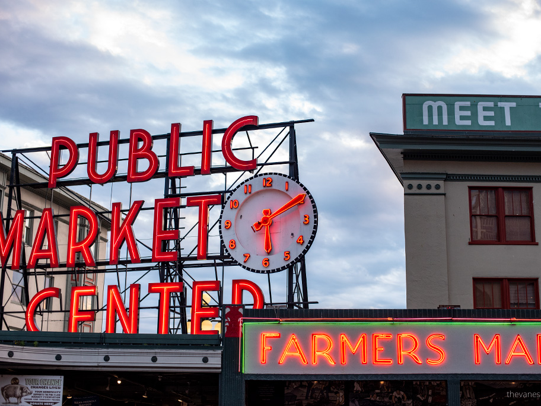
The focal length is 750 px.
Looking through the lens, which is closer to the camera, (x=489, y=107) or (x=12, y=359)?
(x=12, y=359)

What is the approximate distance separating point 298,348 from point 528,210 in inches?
401

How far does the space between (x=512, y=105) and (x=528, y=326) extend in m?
9.08

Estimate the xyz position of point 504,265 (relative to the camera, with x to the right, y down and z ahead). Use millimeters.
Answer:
(8050, 2132, 25609)

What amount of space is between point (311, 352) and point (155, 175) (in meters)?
14.4

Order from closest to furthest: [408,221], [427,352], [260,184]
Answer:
[427,352], [408,221], [260,184]

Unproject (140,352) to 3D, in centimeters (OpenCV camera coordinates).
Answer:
(-382, 442, 2208)

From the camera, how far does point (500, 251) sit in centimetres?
2575

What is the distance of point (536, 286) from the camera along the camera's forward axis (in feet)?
83.6

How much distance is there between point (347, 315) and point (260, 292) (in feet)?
25.6

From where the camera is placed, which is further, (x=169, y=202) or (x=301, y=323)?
(x=169, y=202)

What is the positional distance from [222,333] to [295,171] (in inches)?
426

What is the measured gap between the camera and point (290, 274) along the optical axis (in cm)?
2971

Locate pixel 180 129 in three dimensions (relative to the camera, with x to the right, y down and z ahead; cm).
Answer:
(-409, -334, 3380)

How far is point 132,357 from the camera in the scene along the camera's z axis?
22066 mm

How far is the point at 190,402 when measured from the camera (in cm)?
3201

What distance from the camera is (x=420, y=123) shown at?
2692 cm

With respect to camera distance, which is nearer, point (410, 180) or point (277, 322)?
point (277, 322)

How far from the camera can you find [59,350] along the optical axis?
22248mm

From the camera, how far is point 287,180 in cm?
3071

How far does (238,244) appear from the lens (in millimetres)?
30596

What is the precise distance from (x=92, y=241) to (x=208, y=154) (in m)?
6.39

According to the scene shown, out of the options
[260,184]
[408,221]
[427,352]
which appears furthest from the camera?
[260,184]
